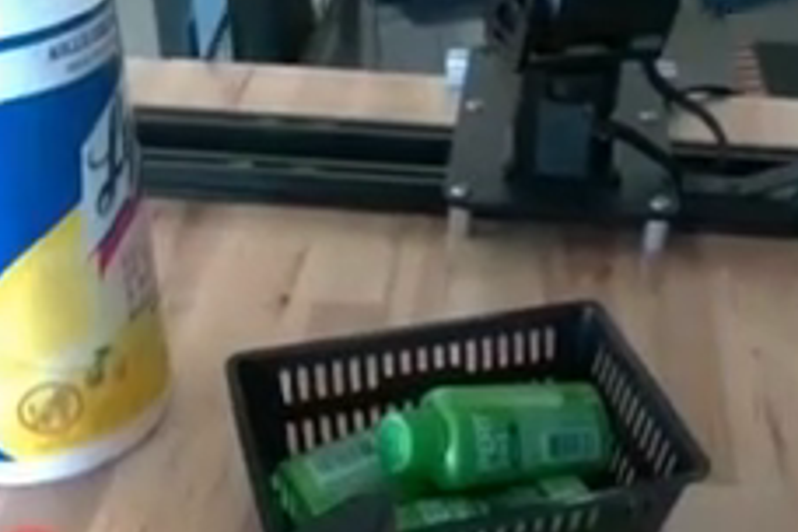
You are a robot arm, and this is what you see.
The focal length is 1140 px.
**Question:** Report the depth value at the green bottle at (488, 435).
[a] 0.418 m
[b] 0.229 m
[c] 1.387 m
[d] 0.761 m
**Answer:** [a] 0.418 m

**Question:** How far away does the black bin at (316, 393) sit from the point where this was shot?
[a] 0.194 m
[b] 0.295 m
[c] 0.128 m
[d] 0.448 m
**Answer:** [d] 0.448 m

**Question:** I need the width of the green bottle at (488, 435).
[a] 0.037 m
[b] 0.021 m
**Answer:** [a] 0.037 m

